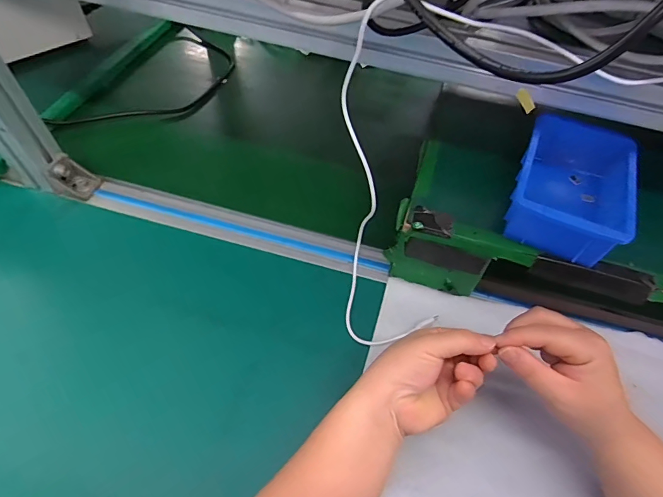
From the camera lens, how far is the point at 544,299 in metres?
0.478

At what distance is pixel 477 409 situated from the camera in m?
0.386

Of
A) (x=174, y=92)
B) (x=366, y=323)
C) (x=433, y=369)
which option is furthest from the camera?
(x=174, y=92)

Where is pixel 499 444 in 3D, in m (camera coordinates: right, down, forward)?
(0.153, 0.179, 0.368)

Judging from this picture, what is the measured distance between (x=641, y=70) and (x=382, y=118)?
417mm

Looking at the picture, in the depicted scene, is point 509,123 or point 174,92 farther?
point 174,92

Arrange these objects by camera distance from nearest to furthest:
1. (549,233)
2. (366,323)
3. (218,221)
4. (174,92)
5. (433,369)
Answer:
(433,369)
(549,233)
(366,323)
(218,221)
(174,92)

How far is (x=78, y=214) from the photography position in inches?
20.55

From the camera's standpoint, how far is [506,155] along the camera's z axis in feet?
1.461

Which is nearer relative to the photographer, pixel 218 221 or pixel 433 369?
pixel 433 369

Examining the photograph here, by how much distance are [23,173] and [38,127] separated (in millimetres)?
60

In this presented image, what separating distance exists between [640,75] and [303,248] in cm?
38.4

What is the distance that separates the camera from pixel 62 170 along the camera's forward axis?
52.4 cm

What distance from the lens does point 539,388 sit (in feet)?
0.993

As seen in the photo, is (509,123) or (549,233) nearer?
(549,233)

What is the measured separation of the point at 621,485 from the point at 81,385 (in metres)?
0.476

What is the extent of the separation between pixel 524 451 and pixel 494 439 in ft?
0.093

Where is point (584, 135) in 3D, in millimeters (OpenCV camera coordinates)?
(261, -117, 410)

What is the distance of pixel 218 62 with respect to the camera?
731 mm

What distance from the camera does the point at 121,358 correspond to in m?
0.444

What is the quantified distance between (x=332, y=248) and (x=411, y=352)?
21.5cm

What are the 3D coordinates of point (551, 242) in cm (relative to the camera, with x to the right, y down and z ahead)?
(19.5, -0.5, 35.5)

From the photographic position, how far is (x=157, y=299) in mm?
477
